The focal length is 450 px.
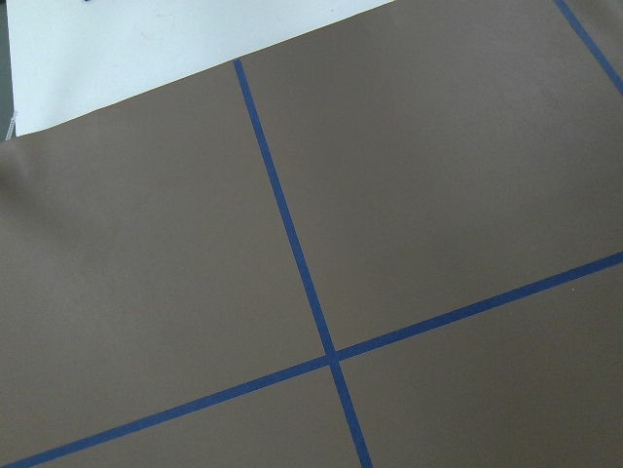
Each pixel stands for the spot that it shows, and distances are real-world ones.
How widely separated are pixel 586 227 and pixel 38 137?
2.157ft

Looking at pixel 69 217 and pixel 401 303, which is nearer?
pixel 401 303

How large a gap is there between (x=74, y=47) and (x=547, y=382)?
81.3cm

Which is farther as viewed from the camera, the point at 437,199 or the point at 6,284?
the point at 6,284

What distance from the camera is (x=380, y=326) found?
1.478 feet

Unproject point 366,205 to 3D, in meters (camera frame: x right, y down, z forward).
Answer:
(0.060, -0.034, 0.495)

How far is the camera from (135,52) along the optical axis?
2.332 feet

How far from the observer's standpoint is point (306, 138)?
0.533m

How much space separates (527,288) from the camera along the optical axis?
443 mm

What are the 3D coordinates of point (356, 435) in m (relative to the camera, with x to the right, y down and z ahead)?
(0.042, 0.184, 0.421)

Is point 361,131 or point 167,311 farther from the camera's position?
point 361,131

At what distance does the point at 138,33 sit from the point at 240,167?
365 mm

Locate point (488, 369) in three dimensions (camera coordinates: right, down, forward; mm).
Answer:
(165, 124, 424)

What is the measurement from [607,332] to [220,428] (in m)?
0.377

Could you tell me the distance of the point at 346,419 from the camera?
0.427 metres

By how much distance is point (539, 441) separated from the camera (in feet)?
1.308

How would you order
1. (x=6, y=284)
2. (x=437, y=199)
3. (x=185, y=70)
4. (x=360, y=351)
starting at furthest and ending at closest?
(x=185, y=70), (x=6, y=284), (x=437, y=199), (x=360, y=351)

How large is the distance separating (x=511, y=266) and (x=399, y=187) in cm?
14.0

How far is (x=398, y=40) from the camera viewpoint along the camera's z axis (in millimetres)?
560

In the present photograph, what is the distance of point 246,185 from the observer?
52.3cm

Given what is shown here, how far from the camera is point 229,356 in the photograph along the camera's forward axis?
1.513ft

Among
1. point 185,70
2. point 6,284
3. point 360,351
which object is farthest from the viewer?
point 185,70

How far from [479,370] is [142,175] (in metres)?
0.431
